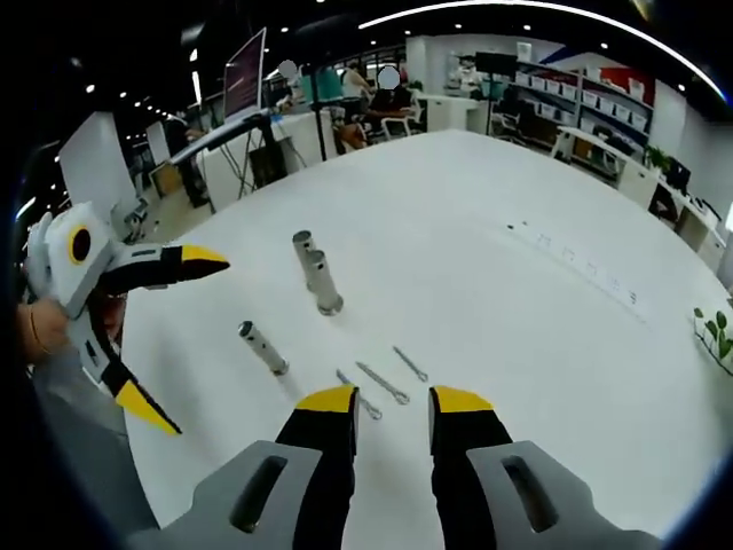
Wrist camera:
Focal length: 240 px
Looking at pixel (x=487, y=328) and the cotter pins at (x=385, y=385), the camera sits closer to the cotter pins at (x=385, y=385).
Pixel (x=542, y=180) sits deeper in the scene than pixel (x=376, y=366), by 26 cm.
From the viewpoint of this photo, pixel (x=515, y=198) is 38 cm away.
